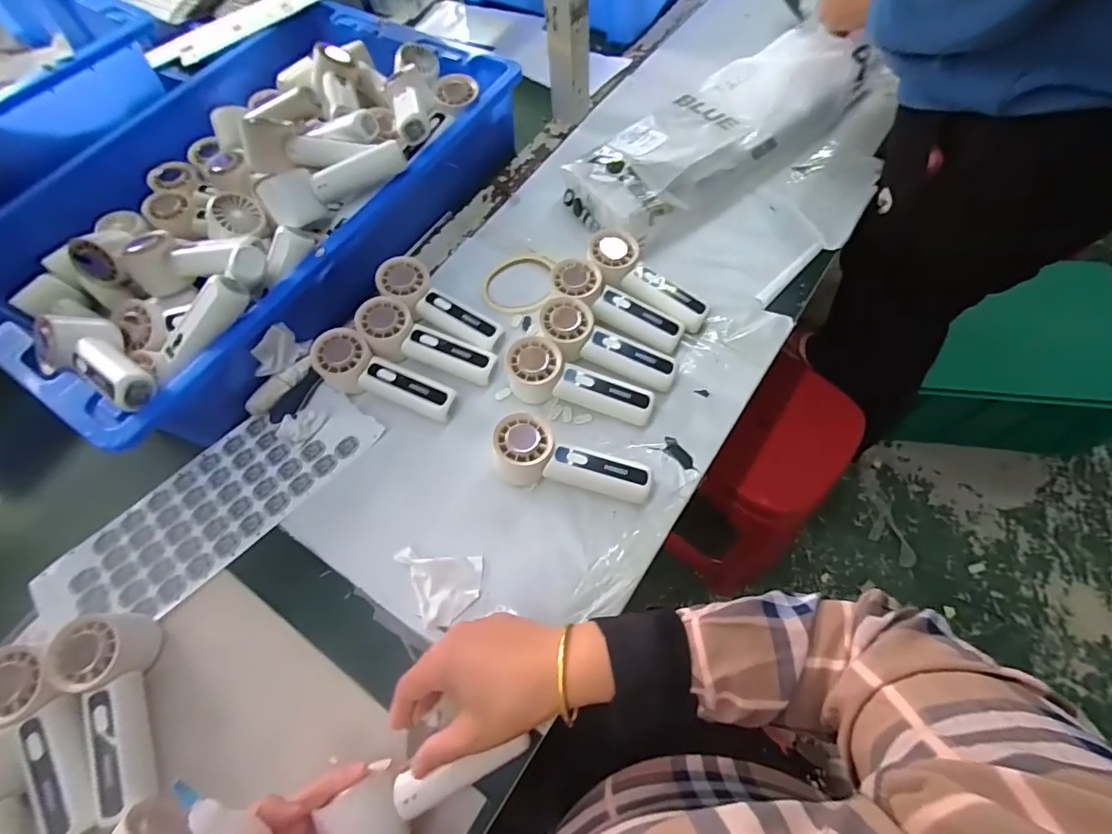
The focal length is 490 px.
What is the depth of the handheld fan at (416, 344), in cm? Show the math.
Edge pixels: (357, 309), (489, 382)
Physical span ≈ 16.4 cm
Apparent span = √((489 − 357)² + (382 − 309)²) = 151 px
Depth = focal length × physical span ÷ apparent span = 490 × 16.4 ÷ 151 = 53.2 cm
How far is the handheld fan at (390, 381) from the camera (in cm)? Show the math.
Edge pixels: (314, 340), (446, 421)
Physical span ≈ 16.4 cm
Apparent span = √((446 − 314)² + (421 − 340)²) = 155 px
Depth = focal length × physical span ÷ apparent span = 490 × 16.4 ÷ 155 = 51.8 cm
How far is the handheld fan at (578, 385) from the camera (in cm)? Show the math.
Edge pixels: (507, 351), (646, 425)
Physical span ≈ 16.4 cm
Apparent span = √((646 − 507)² + (425 − 351)²) = 157 px
Depth = focal length × physical span ÷ apparent span = 490 × 16.4 ÷ 157 = 51.2 cm
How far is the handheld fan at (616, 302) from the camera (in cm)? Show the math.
Edge pixels: (555, 265), (676, 348)
Physical span ≈ 16.5 cm
Apparent span = √((676 − 555)² + (348 − 265)²) = 147 px
Depth = focal length × physical span ÷ apparent span = 490 × 16.5 ÷ 147 = 55.0 cm
